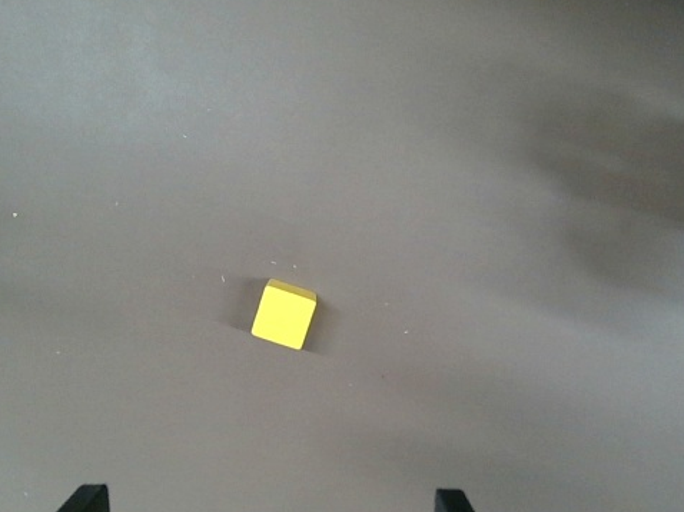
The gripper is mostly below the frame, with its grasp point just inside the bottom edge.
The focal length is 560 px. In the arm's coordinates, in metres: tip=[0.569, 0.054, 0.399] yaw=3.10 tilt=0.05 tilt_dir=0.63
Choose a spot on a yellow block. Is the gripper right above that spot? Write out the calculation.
Yellow block: pixel (286, 305)
Going straight down, the gripper lands at: (314, 309)
Error right in the image ~ -0.025 m
Error up in the image ~ 0.004 m
Image right, in the arm's axes = (cos(yaw), sin(yaw)) = (cos(3.10), sin(3.10)) = (-0.999, 0.042)
Image up, in the arm's axes = (-sin(yaw), cos(yaw)) = (-0.042, -0.999)
Move = error right * image right + error up * image up = -0.025 * (-0.999, 0.042) + 0.004 * (-0.042, -0.999) = (0.025, -0.005) m
New position = tip + move = (0.569, 0.054) + (0.025, -0.005) = (0.594, 0.049) m
Distance to move = sqrt(0.025**2 + (-0.005)**2) = 0.025 m
Lined up (within 0.02 m)? 0.025 >= 0.02, so no
